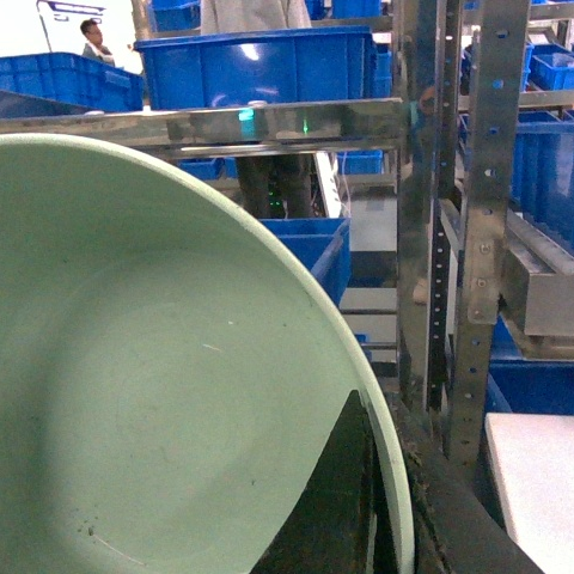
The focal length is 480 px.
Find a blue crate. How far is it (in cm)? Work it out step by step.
Position in the image: (318, 65)
Endpoints: (148, 74), (375, 61)
Span in the image = sqrt((375 - 148)^2 + (74 - 61)^2) = 227 px
Physical span ≈ 45.3 cm
Depth = focal length * physical span / span in the image = 480 * 45.3 / 227 = 95.8 cm
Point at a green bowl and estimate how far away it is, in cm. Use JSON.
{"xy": [148, 371], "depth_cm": 11.8}
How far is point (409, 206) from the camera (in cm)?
61.2
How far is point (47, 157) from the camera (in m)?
0.067
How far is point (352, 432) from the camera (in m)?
0.079
